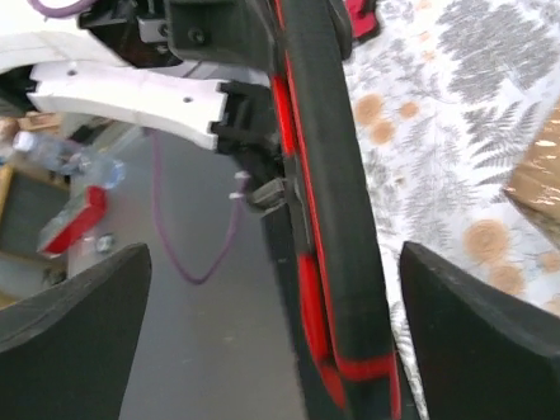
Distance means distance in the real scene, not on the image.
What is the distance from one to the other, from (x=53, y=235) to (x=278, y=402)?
60.8 cm

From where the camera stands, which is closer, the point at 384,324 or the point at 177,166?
the point at 384,324

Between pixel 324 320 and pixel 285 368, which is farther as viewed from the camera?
pixel 285 368

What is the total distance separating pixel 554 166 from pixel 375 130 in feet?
1.160

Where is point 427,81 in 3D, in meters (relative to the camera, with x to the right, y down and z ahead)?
(0.163, -0.143, 0.547)

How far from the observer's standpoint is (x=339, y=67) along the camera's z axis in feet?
0.477

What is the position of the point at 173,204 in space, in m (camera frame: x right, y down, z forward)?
(-0.169, -0.009, 0.790)

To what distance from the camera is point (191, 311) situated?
2.259ft

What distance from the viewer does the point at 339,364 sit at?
5.48 inches

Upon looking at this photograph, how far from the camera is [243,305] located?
628 mm

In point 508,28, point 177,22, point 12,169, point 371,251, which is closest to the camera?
point 371,251

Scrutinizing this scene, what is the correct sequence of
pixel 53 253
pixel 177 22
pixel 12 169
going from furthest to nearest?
pixel 12 169 > pixel 53 253 > pixel 177 22

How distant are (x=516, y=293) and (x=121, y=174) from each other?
28.32 inches

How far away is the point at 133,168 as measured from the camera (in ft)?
2.964

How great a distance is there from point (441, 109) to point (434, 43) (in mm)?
87

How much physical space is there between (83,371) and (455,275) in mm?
82

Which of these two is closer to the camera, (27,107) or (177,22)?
(177,22)

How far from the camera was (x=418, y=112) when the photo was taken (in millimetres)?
543

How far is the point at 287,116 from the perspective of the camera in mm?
156

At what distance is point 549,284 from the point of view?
41.4 cm

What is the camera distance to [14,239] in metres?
2.107

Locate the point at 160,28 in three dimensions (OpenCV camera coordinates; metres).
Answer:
(-0.052, -0.080, 0.215)

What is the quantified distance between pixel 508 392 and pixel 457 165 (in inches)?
17.48
